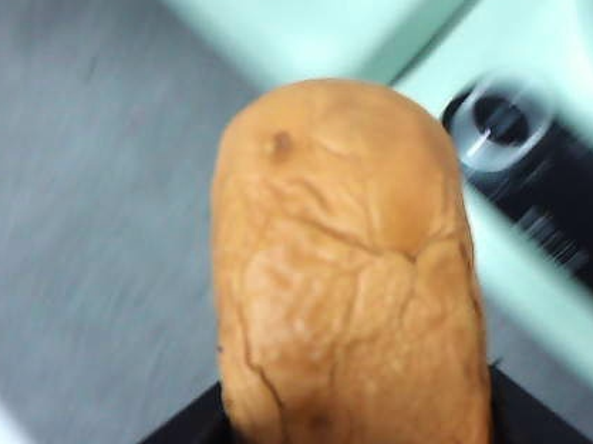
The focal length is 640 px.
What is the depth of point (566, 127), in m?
0.266
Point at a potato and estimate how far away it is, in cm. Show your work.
Location: (354, 373)
Edge pixels: (218, 342), (482, 318)
Size in the image = sqrt((482 - 218)^2 + (342 - 318)^2) = 265 px
Physical size: about 4.7 cm
Distance = focal length * physical size / size in the image = 640 * 4.7 / 265 = 11.4 cm
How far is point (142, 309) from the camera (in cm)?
33.7
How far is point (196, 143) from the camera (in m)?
0.354
